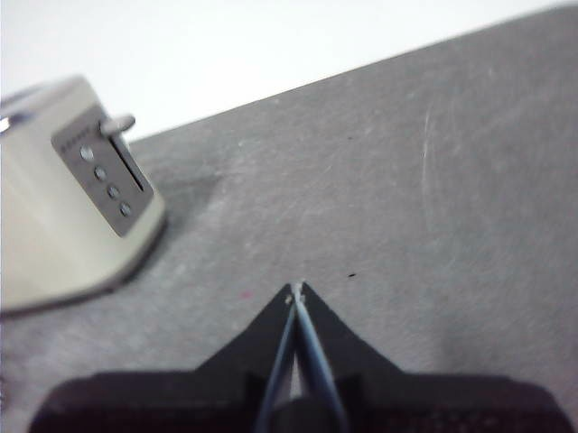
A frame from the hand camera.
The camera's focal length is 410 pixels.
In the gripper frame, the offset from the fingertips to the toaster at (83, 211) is 0.19 metres left, 0.06 metres down and 0.23 metres forward.
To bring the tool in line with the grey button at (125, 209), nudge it left.
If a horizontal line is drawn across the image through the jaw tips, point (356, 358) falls below it.
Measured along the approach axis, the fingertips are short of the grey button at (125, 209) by 0.27 metres.
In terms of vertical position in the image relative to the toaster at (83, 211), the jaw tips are further down.
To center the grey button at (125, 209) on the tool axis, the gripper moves 0.17 metres left and 0.07 metres down.
